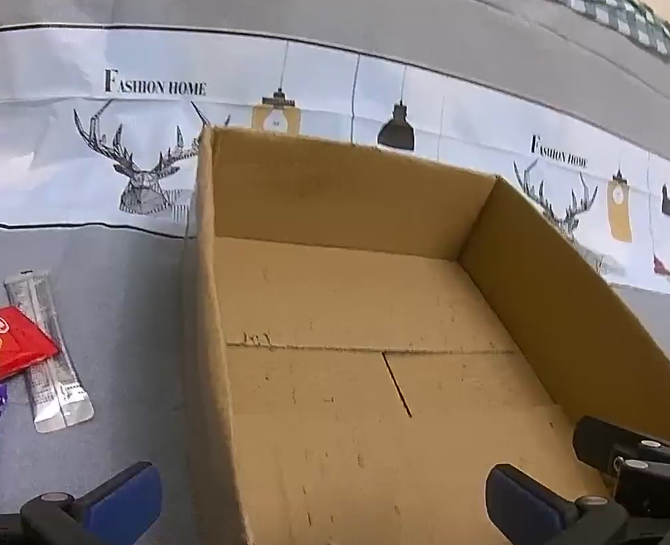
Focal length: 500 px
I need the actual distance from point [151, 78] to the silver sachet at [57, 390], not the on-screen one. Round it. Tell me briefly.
Looks like 16 inches.

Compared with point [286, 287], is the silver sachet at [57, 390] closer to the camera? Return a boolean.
True

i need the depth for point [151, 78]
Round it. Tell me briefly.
Around 22 inches.

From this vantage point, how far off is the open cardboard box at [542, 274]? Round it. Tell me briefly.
Estimated at 16 inches.

